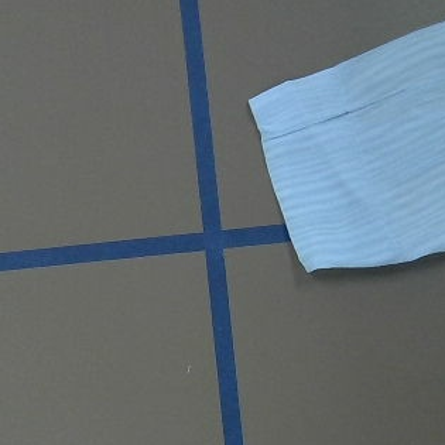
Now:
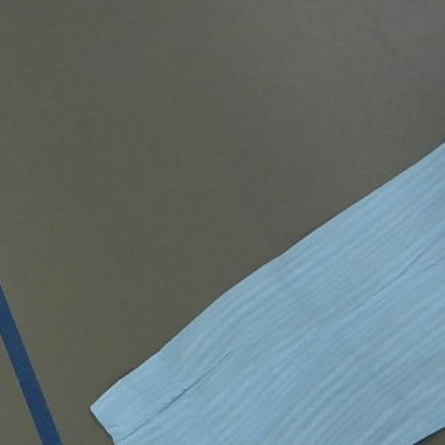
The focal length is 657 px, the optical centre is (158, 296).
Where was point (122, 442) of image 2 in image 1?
[270, 142]
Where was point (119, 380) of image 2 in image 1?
[286, 83]
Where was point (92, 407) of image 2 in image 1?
[251, 101]
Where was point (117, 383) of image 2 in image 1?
[283, 85]
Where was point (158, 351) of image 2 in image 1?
[333, 67]
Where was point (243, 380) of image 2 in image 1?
[408, 120]
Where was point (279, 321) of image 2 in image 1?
out of view
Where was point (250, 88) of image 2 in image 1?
out of view
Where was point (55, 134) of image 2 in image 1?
out of view
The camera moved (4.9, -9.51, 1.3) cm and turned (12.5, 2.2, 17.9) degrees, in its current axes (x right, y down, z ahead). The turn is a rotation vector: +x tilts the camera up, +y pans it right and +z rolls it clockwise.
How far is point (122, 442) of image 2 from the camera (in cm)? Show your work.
Same point in image 1: (270, 142)
Lens distortion: small
Without the rotation = (270, 142) rotated by (-12.5, -2.2, -17.9) degrees = (212, 264)
Shift in y = 264 − 442 = -178 px
Pixels from centre = 264 − 296 = -32 px
Depth = (focal length × move down − pixels from centre × move ahead) ÷ shift = (657 × (-9.51) − (-32) × 1.3) ÷ (-178) = (-6248.07 − (-41.6)) ÷ (-178) = -6206.47 ÷ (-178) = 34.9 cm
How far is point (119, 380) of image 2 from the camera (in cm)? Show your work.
Same point in image 1: (286, 83)
Lens distortion: small
Without the rotation = (286, 83) rotated by (-12.5, -2.2, -17.9) degrees = (209, 208)
Shift in y = 208 − 380 = -172 px
Pixels from centre = 208 − 296 = -88 px
Depth = (focal length × move down − pixels from centre × move ahead) ÷ shift = (657 × (-9.51) − (-88) × 1.3) ÷ (-172) = (-6248.07 − (-114.4)) ÷ (-172) = -6133.67 ÷ (-172) = 35.7 cm
